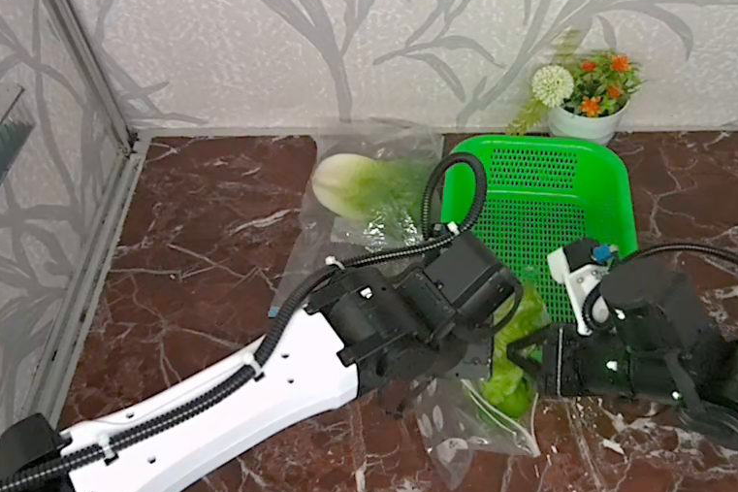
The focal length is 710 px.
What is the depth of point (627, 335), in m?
0.574
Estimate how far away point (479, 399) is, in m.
0.726
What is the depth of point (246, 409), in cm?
45.5
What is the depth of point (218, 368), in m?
0.469
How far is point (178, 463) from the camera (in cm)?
43.2
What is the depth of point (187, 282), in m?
1.044
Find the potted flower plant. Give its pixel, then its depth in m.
(585, 99), 1.101 m
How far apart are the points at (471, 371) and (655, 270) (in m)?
0.196
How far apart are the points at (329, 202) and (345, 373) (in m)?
0.619
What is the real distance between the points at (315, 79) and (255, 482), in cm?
63.5
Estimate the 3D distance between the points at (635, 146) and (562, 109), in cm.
18.9
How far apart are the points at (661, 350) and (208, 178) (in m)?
0.839
